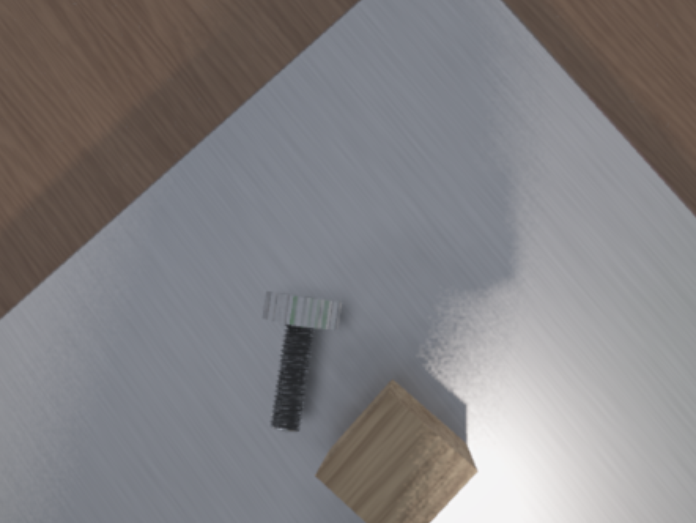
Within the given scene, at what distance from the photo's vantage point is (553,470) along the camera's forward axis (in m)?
0.307

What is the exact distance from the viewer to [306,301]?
0.287 metres

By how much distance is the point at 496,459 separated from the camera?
310 millimetres

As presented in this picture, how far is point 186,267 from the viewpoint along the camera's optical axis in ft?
1.094

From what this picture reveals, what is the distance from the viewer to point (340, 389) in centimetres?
32.0

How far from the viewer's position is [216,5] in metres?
1.039

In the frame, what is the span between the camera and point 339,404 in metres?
0.320

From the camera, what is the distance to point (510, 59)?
1.062ft

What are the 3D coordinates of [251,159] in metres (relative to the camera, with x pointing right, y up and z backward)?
(-0.053, 0.054, -0.334)

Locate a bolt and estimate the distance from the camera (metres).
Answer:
(296, 350), 0.299 metres

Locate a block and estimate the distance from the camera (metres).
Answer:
(397, 467), 0.266 metres
